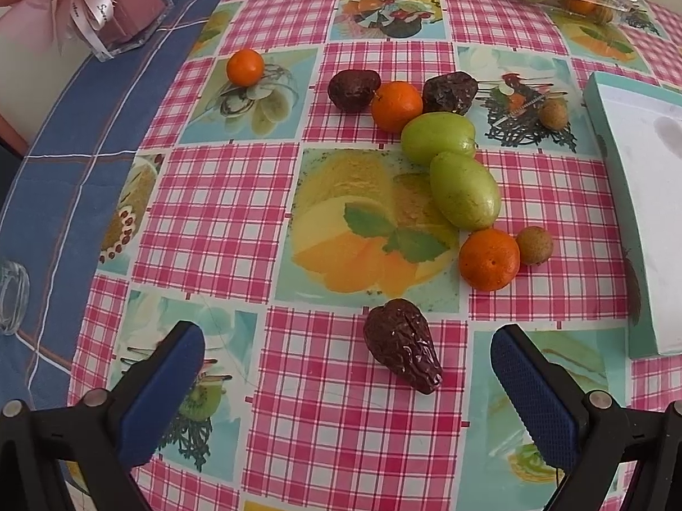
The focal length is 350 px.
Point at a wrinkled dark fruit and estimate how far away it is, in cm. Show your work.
Position in the image: (402, 346)
Endpoints: (377, 362), (432, 336)
Size in pixels = sqrt((432 - 377)^2 + (362 - 336)^2) = 61 px
Actual size ≈ 3.1 cm
Distance from the camera = focal length * actual size / size in pixels = 350 * 3.1 / 61 = 17.8 cm
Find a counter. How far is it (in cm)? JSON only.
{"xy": [350, 418], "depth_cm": 17.4}
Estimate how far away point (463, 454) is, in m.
0.154
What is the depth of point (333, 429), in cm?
17.2
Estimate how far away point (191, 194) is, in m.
0.257
